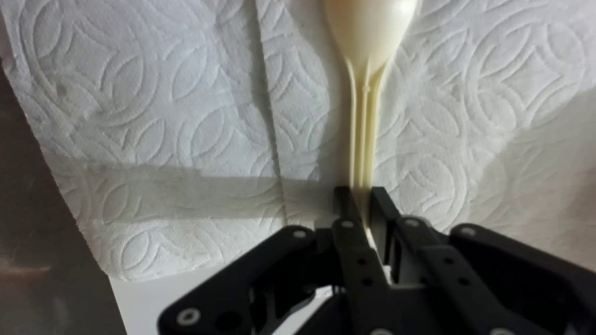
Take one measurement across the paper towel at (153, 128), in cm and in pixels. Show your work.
Real size ≈ 10.7 cm
Edges: (40, 144), (269, 112)
Size in the image = √((269 − 40)² + (144 − 112)²) = 231 px
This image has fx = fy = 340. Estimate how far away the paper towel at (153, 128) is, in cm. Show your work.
Depth = focal length × real size / size in the image = 340 × 10.7 / 231 = 15.7 cm
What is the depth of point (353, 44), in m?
0.138
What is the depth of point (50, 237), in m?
1.055
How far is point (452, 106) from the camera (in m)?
0.154
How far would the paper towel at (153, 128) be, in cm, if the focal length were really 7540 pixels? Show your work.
Depth = focal length × real size / size in the image = 7540 × 10.7 / 231 = 349.3 cm
